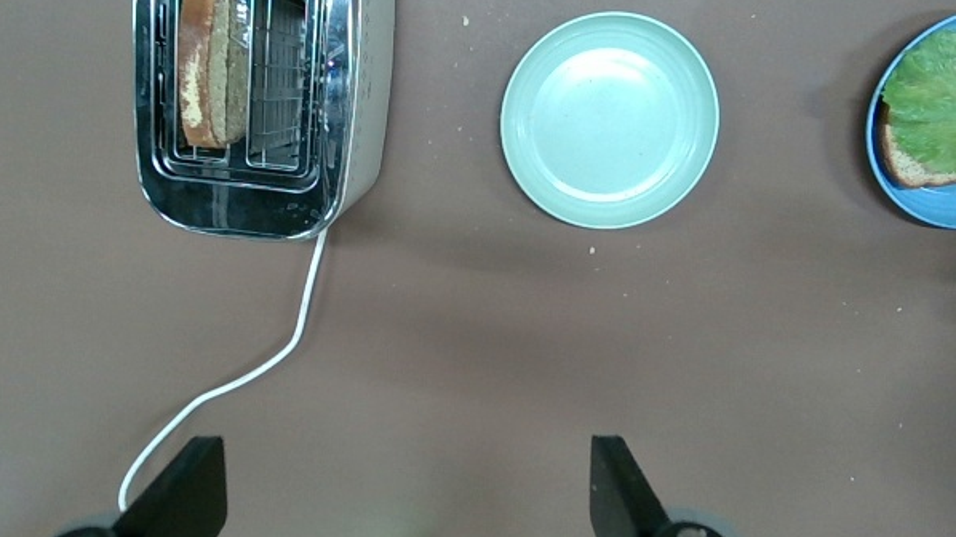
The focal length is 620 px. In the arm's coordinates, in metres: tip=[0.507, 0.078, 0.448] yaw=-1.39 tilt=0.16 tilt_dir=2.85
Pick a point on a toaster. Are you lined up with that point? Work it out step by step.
Toaster: pixel (253, 47)
Going straight down, the gripper lands at: (472, 171)
Gap right in the image ≈ -0.142 m
Gap up in the image ≈ 0.114 m
Image right, in the arm's axes = (cos(yaw), sin(yaw)) = (cos(-1.39), sin(-1.39)) = (0.180, -0.984)
Image up, in the arm's axes = (-sin(yaw), cos(yaw)) = (0.984, 0.180)
Move = gap right × image right + gap up × image up = -0.142 × (0.180, -0.984) + 0.114 × (0.984, 0.180) = (0.087, 0.160) m
Target = tip + move = (0.507, 0.078) + (0.087, 0.160) = (0.594, 0.238) m
Length of the move = √(0.087² + 0.160²) = 0.182 m
Lined up (within 0.02 m)? 0.182 ≥ 0.02, so no
